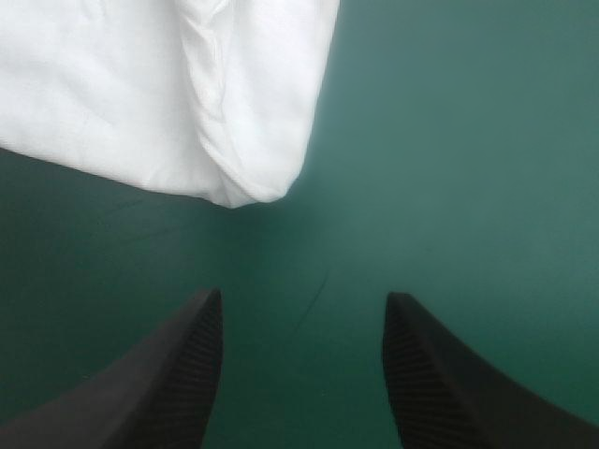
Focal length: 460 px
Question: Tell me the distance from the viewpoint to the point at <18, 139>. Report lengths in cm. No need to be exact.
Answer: 22

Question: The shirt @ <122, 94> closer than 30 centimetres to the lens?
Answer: Yes

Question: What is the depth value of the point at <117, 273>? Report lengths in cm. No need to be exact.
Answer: 23

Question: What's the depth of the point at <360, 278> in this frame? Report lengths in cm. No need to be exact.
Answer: 25

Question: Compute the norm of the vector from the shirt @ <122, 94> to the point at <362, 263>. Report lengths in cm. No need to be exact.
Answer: 15

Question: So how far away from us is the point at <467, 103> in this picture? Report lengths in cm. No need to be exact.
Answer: 25

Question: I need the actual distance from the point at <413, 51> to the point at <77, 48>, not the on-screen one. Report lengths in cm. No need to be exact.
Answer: 17

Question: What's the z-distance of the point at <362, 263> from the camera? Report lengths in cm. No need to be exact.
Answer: 25

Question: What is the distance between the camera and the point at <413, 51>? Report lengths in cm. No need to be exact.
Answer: 24

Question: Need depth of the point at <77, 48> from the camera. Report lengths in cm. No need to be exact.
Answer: 22

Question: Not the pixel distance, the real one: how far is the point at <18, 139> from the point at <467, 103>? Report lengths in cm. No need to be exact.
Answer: 22

